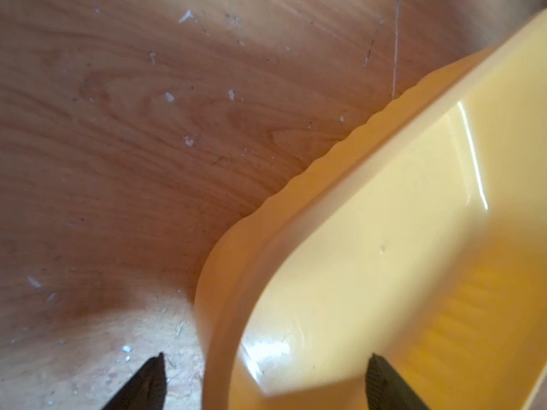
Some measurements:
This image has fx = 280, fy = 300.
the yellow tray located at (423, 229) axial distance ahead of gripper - 105 mm.
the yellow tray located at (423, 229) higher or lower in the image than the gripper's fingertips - Higher.
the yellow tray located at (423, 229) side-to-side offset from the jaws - Right by 109 mm.
